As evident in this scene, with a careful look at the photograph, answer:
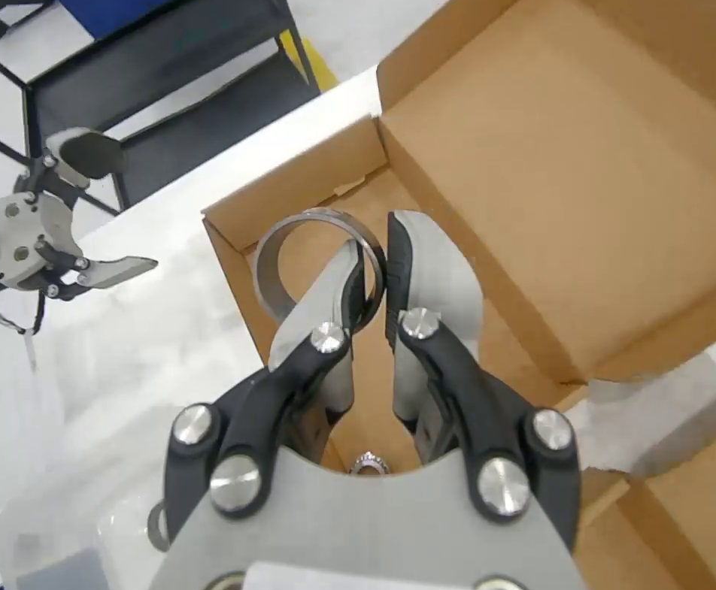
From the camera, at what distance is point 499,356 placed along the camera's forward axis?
1.140ft

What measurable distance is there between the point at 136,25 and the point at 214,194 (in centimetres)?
106.3

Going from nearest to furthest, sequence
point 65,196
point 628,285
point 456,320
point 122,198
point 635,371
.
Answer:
point 456,320, point 635,371, point 628,285, point 65,196, point 122,198

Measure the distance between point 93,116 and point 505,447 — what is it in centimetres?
128.9

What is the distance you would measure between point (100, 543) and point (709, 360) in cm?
60.7

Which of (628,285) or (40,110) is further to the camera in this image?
(40,110)

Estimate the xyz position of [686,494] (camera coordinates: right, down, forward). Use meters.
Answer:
(0.222, 0.135, 0.242)

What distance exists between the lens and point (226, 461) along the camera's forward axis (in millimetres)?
65

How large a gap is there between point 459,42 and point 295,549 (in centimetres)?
40.0

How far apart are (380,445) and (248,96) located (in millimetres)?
1432

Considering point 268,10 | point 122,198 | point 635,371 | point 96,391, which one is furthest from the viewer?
point 122,198

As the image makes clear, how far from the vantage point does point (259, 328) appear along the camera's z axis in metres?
0.354

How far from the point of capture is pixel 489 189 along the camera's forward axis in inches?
12.09

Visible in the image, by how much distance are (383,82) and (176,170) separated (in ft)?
3.908

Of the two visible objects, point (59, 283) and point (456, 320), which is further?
point (59, 283)

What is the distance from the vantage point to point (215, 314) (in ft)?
1.367

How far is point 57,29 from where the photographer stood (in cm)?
181.3

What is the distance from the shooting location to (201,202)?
458 mm

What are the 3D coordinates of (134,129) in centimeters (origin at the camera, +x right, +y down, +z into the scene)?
(-90.7, -67.0, 138.1)

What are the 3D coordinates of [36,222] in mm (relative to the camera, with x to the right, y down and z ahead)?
(-247, -54, 266)

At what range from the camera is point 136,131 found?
1.362m

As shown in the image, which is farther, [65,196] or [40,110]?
[40,110]

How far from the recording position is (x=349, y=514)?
0.061m
